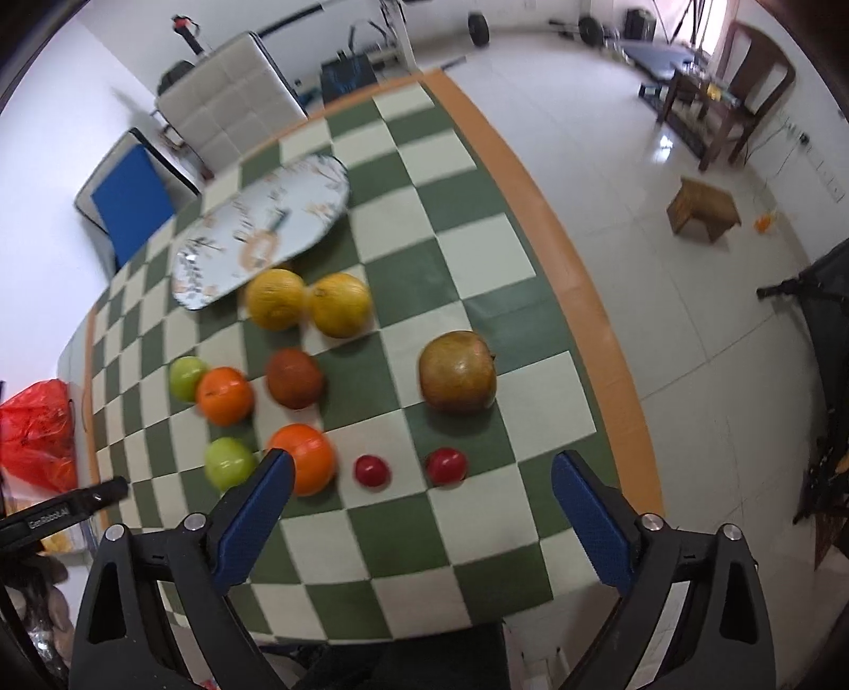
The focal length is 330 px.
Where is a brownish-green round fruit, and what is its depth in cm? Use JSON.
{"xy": [455, 365], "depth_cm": 22.8}
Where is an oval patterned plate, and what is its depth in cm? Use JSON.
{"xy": [284, 212], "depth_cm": 34.7}
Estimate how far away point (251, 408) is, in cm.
30.2
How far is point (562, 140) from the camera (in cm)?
111.0
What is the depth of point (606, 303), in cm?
95.1
